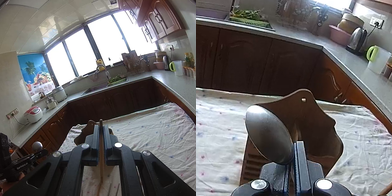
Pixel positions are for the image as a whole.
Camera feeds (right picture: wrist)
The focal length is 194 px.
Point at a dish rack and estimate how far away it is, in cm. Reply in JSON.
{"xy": [296, 8], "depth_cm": 147.7}
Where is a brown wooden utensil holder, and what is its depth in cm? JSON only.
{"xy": [314, 124], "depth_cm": 32.4}
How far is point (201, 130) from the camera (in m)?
0.398
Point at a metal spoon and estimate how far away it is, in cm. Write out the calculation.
Location: (269, 137)
Edge pixels: (248, 107), (289, 162)
Size in pixels = sqrt((289 - 248)^2 + (162 - 107)^2) = 69 px
Real size: about 3.6 cm
Distance = focal length * real size / size in pixels = 194 * 3.6 / 69 = 10.1 cm
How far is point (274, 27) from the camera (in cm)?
137.4
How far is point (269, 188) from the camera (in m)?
0.080
